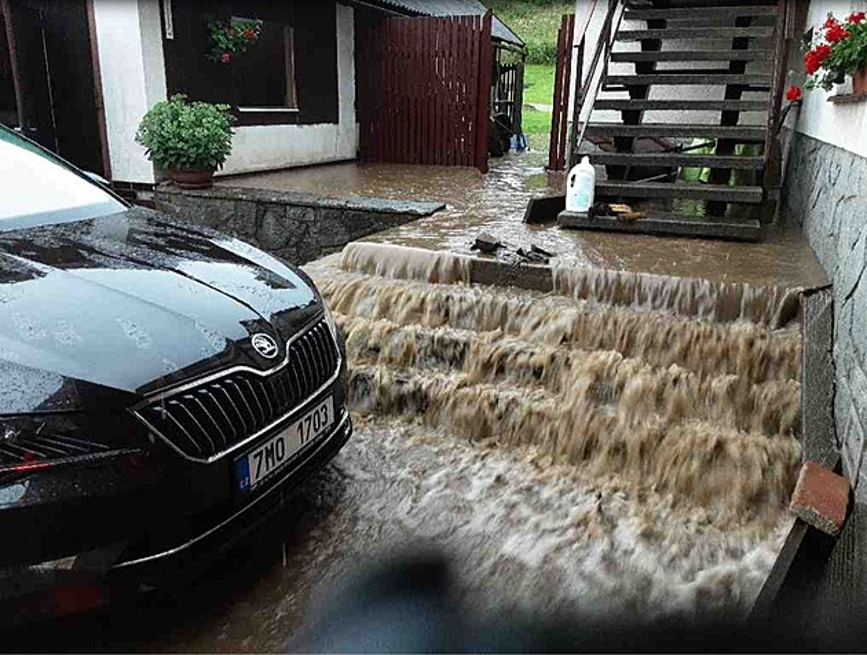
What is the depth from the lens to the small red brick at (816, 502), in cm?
241.4
